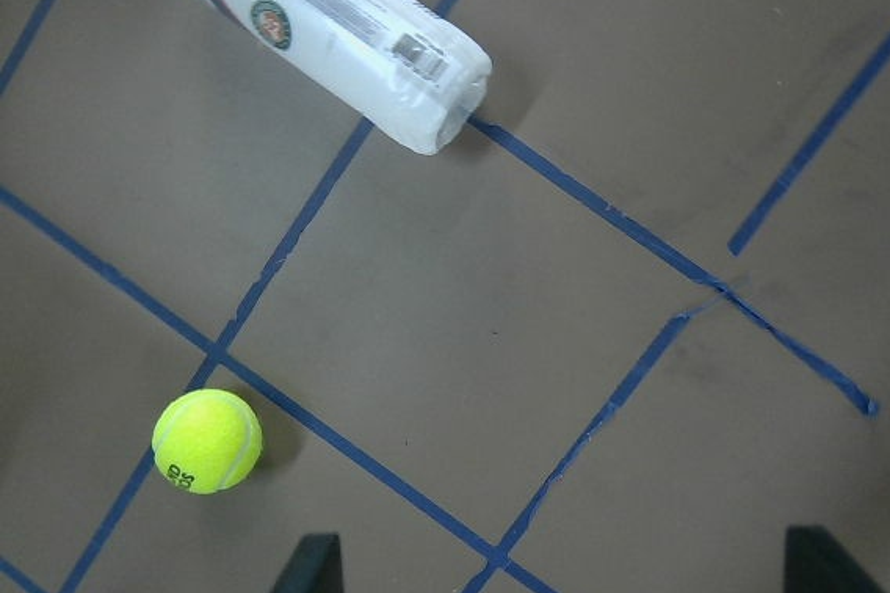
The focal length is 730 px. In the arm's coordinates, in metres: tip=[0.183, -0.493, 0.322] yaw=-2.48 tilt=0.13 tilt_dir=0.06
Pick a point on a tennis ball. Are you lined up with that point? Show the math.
Tennis ball: at (207, 435)
Going straight down, the gripper lands at: (581, 356)
Error right in the image ≈ -0.236 m
Error up in the image ≈ -0.043 m
Image right, in the arm's axes = (cos(yaw), sin(yaw)) = (cos(-2.48), sin(-2.48)) = (-0.789, -0.614)
Image up, in the arm's axes = (-sin(yaw), cos(yaw)) = (0.614, -0.789)
Move = error right × image right + error up × image up = -0.236 × (-0.789, -0.614) + (-0.043) × (0.614, -0.789) = (0.160, 0.179) m
Target = tip + move = (0.183, -0.493) + (0.160, 0.179) = (0.343, -0.314) m
Length of the move = √(0.160² + 0.179²) = 0.240 m
Lined up (within 0.02 m)? 0.240 ≥ 0.02, so no
